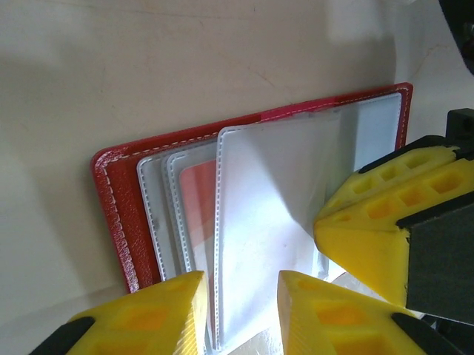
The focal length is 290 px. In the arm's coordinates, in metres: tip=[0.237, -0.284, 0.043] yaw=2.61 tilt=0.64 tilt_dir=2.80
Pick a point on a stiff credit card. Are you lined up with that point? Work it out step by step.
Stiff credit card: pixel (198, 200)
Where the gripper would land if lowered straight down: (210, 257)
Offset right in the image: about -0.003 m
Offset up in the image: about 0.024 m
Image right, in the arm's axes = (cos(yaw), sin(yaw)) = (cos(2.61), sin(2.61)) = (-0.862, 0.507)
Image up, in the arm's axes = (-sin(yaw), cos(yaw)) = (-0.507, -0.862)
Move = offset right * image right + offset up * image up = -0.003 * (-0.862, 0.507) + 0.024 * (-0.507, -0.862) = (-0.010, -0.022) m
Goal = tip + move = (0.237, -0.284) + (-0.010, -0.022) = (0.227, -0.306) m
Distance to move = sqrt((-0.010)^2 + (-0.022)^2) = 0.024 m
Lined up (within 0.02 m)? 0.024 >= 0.02, so no
